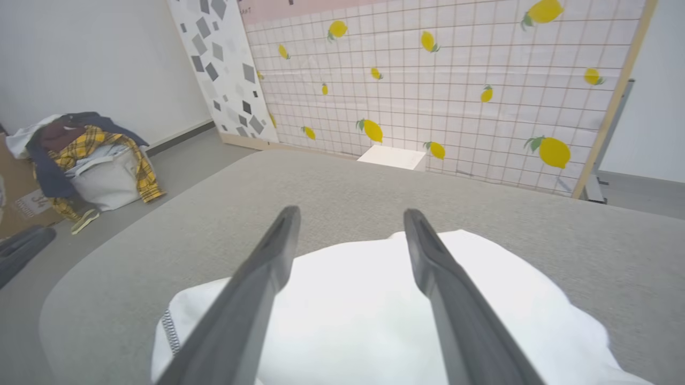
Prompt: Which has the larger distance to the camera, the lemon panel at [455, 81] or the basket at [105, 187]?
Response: The basket.

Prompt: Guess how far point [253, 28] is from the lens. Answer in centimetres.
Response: Around 107.3 centimetres.

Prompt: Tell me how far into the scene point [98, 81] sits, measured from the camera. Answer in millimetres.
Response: Around 1428 millimetres.

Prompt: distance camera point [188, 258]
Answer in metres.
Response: Around 0.369 metres.

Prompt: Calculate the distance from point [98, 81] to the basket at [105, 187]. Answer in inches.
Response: Around 27.8 inches.

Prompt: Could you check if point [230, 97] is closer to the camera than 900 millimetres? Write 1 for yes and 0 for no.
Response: 0

